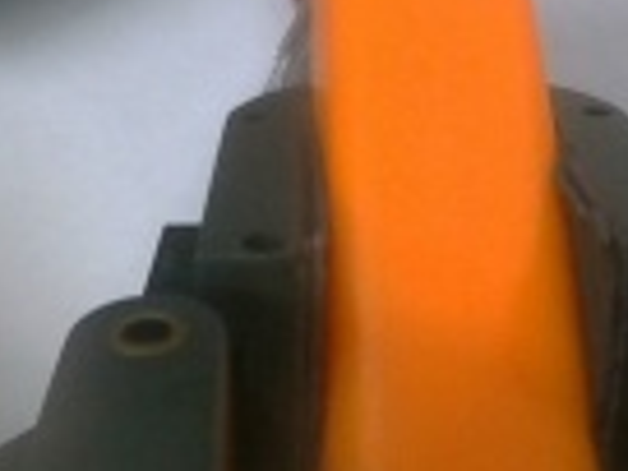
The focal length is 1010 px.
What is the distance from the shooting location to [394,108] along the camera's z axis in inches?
3.26

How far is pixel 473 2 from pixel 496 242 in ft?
0.066

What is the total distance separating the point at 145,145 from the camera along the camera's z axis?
181 mm

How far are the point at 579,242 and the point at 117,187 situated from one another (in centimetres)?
11.4

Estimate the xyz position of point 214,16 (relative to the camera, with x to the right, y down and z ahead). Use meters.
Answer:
(-0.019, -0.042, 0.190)

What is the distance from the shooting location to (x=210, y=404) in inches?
2.53

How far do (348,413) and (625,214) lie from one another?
0.026 metres

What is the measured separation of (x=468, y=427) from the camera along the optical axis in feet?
0.250

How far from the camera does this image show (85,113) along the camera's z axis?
0.621 ft

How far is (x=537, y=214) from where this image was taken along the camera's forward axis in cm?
8.3

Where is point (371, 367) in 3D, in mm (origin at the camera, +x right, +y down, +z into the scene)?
(4, 10, 79)

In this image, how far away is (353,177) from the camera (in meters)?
0.084

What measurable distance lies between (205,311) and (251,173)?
18 mm

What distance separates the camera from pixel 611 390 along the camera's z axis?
7.8 centimetres

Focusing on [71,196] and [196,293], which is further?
[71,196]

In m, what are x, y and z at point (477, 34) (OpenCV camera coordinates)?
(0.014, -0.017, 0.083)

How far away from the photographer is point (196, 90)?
0.183 meters
